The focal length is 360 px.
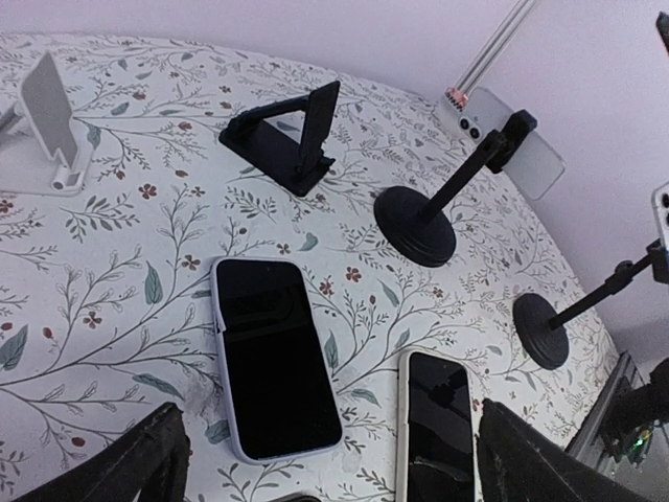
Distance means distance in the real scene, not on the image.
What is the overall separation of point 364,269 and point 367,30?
0.495 m

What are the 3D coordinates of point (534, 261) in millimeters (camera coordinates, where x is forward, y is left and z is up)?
(533, -341, -27)

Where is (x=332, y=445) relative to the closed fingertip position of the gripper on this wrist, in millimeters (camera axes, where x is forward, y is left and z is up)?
(113, -1, -77)

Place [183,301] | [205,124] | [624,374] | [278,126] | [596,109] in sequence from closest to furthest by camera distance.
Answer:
1. [183,301]
2. [205,124]
3. [278,126]
4. [624,374]
5. [596,109]

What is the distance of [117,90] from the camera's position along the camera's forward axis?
1.075 feet

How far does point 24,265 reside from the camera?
0.608 ft

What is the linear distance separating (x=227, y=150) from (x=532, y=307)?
1.376 ft

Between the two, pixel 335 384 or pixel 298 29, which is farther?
pixel 298 29

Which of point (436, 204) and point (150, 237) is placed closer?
point (150, 237)

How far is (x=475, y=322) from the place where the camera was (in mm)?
365

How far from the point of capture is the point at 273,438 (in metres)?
0.195

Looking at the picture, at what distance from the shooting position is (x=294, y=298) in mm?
265

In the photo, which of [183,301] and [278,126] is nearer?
[183,301]

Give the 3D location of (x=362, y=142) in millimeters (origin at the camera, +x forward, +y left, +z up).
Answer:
(483, -43, 144)

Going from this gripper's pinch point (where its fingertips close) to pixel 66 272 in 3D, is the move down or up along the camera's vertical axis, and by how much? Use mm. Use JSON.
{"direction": "up", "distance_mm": 33}

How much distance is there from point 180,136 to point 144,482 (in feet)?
1.090

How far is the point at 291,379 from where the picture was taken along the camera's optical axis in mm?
225

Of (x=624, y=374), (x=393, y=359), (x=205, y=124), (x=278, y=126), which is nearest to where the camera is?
(x=393, y=359)

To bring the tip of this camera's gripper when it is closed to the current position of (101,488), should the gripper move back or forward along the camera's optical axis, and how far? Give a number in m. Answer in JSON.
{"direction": "back", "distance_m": 0.044}

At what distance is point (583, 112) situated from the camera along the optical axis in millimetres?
588

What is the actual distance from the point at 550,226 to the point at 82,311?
818 mm

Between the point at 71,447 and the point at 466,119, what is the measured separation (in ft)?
1.636

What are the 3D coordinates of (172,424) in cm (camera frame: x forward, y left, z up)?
(8.5, 4.4, -5.0)

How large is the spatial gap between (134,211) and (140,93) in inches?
7.07

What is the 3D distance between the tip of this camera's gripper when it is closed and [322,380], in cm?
14.6

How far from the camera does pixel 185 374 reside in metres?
0.205

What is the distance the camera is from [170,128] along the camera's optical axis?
0.331 meters
